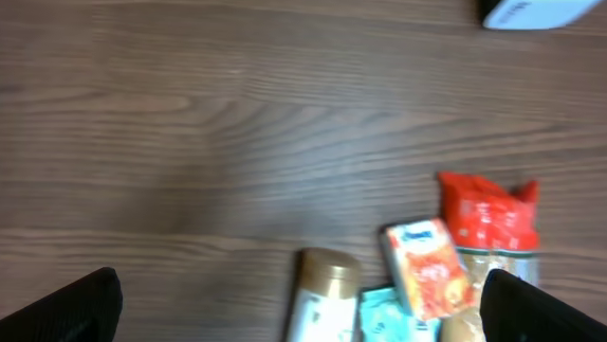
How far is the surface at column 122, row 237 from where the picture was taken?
29.4 cm.
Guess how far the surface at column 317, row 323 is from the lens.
26.3 cm.
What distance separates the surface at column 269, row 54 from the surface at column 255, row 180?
11.8 cm.
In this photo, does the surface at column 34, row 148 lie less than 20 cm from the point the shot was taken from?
No.
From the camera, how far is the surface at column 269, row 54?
31.8 cm.
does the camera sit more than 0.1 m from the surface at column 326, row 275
Yes.
